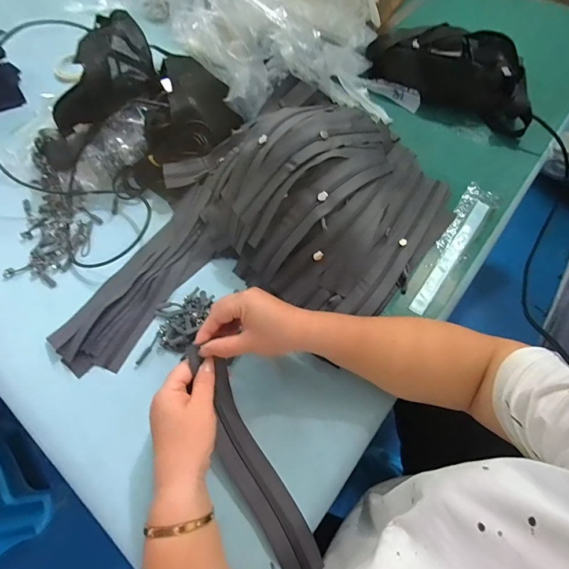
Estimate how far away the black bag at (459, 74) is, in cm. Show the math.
Endpoints: (365, 49), (533, 116)
Physical span ~ 32.8 cm
Span in pixels = sqrt((533 - 365)**2 + (116 - 49)**2) = 181 px
Focal length ~ 340 px
Depth = focal length * physical span / span in pixels = 340 * 32.8 / 181 = 61.6 cm
